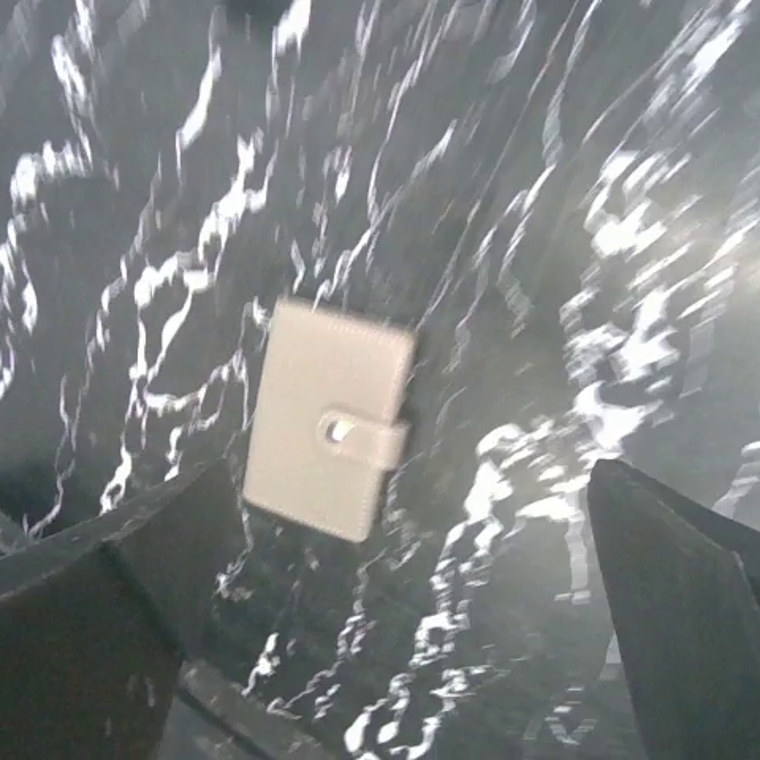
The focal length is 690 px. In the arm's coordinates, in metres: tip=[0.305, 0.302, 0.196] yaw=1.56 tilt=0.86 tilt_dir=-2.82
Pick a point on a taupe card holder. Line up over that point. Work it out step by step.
Taupe card holder: pixel (330, 431)
Going straight down, the gripper lands at: (550, 398)
Offset right in the picture ≈ -0.105 m
Offset up in the picture ≈ -0.017 m
Picture right, in the arm's axes = (cos(yaw), sin(yaw)) = (cos(1.56), sin(1.56)) = (0.011, 1.000)
Picture up, in the arm's axes = (-sin(yaw), cos(yaw)) = (-1.000, 0.011)
Move = offset right · picture right + offset up · picture up = -0.105 · (0.011, 1.000) + (-0.017) · (-1.000, 0.011) = (0.016, -0.105) m
Goal = tip + move = (0.305, 0.302) + (0.016, -0.105) = (0.321, 0.197) m
Distance to move = √(0.016² + (-0.105)²) = 0.106 m
Lined up before moving (within 0.02 m)? 0.106 ≥ 0.02, so no
